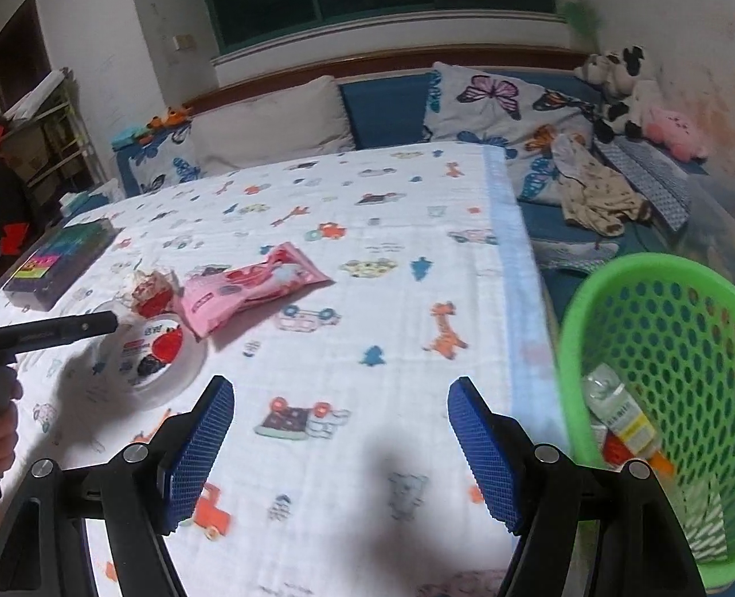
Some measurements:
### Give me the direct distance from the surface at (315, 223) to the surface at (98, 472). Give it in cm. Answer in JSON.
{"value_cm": 35.2}

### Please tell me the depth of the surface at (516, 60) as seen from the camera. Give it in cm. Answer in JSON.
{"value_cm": 115.0}

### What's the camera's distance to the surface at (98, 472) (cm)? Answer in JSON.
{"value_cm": 6.0}

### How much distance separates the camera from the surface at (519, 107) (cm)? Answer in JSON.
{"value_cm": 94.6}

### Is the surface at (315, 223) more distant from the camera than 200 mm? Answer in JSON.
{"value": true}

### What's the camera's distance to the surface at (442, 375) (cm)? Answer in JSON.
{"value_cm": 21.3}

